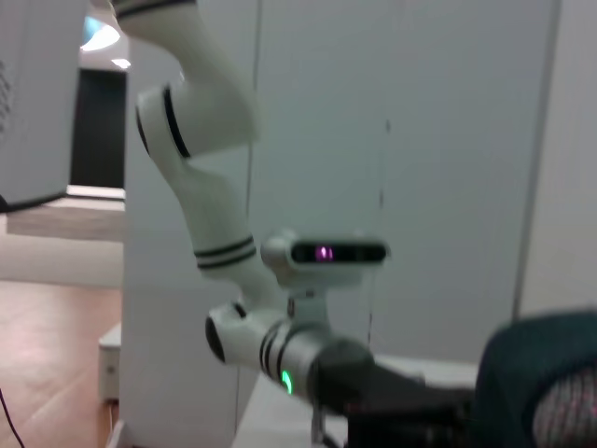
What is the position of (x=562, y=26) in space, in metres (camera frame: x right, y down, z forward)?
(0.575, -0.446, 1.272)

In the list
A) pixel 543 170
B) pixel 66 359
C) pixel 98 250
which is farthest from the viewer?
pixel 98 250

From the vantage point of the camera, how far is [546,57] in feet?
4.304

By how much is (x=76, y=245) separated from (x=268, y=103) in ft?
13.053

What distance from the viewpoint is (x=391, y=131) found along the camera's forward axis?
4.601 feet

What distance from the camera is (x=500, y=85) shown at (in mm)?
1341

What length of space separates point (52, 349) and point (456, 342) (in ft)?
6.774

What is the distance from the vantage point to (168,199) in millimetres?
1561

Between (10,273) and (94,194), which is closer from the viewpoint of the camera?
(10,273)

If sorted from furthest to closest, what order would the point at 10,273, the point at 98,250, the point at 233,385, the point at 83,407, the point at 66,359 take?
the point at 98,250 > the point at 10,273 > the point at 66,359 > the point at 83,407 > the point at 233,385

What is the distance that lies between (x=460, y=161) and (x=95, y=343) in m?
2.189

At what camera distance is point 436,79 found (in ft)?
4.486

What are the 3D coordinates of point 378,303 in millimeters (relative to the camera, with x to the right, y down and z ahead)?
(193, 203, 1479)

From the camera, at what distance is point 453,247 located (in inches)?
55.69

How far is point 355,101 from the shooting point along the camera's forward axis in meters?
1.409

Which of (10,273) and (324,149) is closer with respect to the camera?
(324,149)

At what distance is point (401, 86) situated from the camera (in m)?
1.384

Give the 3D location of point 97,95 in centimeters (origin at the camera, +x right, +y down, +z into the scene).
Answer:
(-203.4, -128.6, 559.1)

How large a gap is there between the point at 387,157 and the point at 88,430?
4.797 ft

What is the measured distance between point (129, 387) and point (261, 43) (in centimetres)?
106.4

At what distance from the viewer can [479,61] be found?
1343 millimetres

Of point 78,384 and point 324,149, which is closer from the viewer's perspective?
point 324,149

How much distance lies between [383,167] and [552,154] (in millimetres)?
384
